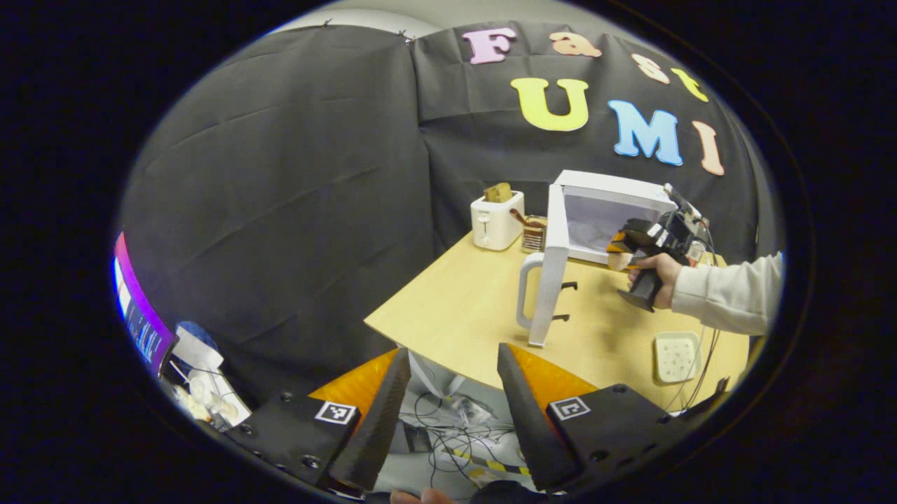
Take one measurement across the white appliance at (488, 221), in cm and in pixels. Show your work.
Real span: about 16.2 cm
Edges: (471, 223), (517, 220)
Span in pixels = sqrt((517 - 471)^2 + (223 - 220)^2) = 46 px
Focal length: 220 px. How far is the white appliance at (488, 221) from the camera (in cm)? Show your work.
Distance from the camera = focal length * real span / span in pixels = 220 * 16.2 / 46 = 77.5 cm
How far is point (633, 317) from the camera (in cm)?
39.5
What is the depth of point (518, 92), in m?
0.706
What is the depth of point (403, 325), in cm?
52.6
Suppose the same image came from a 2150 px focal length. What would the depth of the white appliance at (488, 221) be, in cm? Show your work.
Distance from the camera = focal length * real span / span in pixels = 2150 * 16.2 / 46 = 757.2 cm
